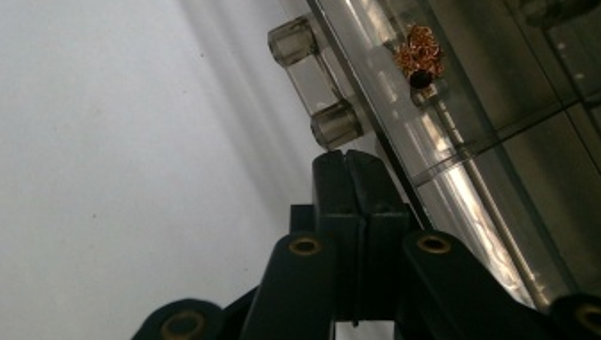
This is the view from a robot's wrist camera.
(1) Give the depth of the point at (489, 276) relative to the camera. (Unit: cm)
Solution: Approximately 6.2 cm.
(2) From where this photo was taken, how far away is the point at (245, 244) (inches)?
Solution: Approximately 6.0 in.
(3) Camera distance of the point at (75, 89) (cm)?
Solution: Approximately 15.3 cm.
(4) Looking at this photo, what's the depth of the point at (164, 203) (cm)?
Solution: Approximately 15.2 cm.
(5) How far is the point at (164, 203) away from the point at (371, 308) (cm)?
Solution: Approximately 9.9 cm.
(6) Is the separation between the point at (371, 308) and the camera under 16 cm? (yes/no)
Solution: Yes.
